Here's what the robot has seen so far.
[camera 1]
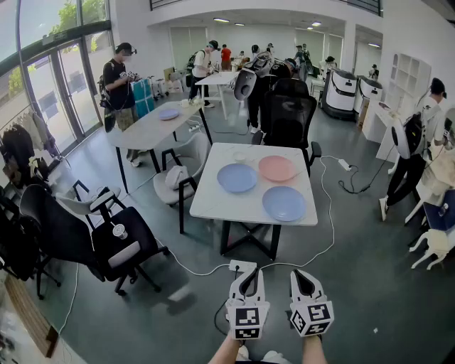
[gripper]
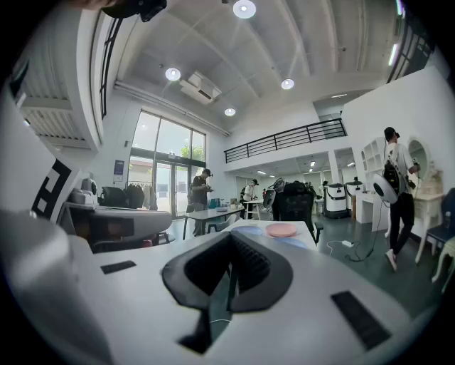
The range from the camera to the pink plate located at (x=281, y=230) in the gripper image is 0.76 metres.
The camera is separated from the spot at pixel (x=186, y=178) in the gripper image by 4.68 metres.
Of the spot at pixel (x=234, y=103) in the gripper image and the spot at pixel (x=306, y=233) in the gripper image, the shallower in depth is the spot at pixel (x=306, y=233) in the gripper image.
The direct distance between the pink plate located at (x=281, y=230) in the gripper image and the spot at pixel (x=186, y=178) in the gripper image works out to 4.63 metres.
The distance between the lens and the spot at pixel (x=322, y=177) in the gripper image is 5.93 metres.
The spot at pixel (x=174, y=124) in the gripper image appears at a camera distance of 4.36 metres.
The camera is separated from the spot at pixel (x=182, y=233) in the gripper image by 2.67 metres.
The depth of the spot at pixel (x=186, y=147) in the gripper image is 4.82 metres.
